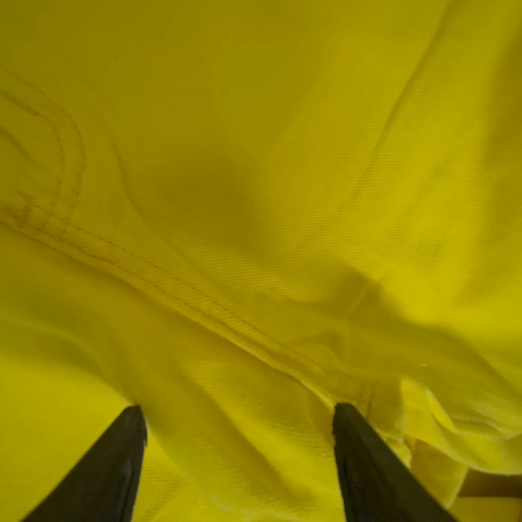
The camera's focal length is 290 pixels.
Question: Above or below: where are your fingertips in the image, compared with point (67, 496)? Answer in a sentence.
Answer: In the image, the fingertips are above point (67, 496).

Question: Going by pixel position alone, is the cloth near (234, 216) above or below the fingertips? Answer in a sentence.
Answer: The cloth near (234, 216) appears above the fingertips in the photo.

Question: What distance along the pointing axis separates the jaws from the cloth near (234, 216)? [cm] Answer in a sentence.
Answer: To be level with the cloth, the gripper must still advance 5 centimeters.

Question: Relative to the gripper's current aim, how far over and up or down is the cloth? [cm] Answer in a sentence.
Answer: Before approaching the cloth, the arm must first move 0 centimeters to the right and 5 centimeters up.

